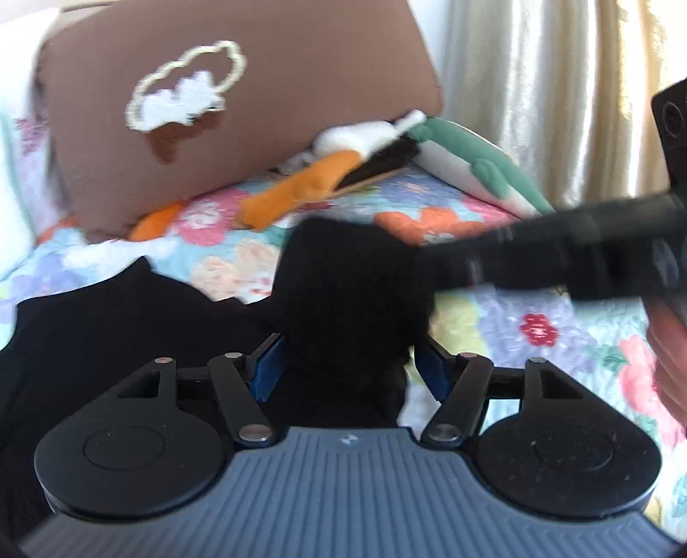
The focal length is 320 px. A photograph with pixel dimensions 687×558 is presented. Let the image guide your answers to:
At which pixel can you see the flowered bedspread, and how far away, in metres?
(506, 309), 0.314 metres

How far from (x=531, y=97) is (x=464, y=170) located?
0.420 meters

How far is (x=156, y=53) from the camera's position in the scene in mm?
270

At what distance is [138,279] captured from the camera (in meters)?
0.264

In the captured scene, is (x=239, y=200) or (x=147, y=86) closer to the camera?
(x=147, y=86)

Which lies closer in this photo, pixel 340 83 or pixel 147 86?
pixel 147 86

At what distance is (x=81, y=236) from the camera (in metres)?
0.316

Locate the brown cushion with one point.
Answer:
[266,107]

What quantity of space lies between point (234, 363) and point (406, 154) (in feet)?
1.680

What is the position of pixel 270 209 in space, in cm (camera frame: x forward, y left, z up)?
(37.4, 9.1, 6.8)

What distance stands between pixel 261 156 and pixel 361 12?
10.98 inches

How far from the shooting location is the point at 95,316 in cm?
22.3

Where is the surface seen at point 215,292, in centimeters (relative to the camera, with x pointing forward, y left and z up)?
(30.1, 13.1, -2.7)

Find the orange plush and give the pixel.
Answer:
(296,193)

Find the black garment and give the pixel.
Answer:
(343,292)

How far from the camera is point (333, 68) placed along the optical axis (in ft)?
1.287

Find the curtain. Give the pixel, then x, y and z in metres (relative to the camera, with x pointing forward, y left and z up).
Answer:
[536, 86], at (0.610, -0.479, 0.453)

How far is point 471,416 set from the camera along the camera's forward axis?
6.3cm

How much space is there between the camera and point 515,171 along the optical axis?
0.454 meters

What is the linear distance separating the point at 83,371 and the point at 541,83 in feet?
3.213

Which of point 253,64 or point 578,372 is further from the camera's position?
point 253,64

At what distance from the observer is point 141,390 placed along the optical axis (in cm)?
7.4
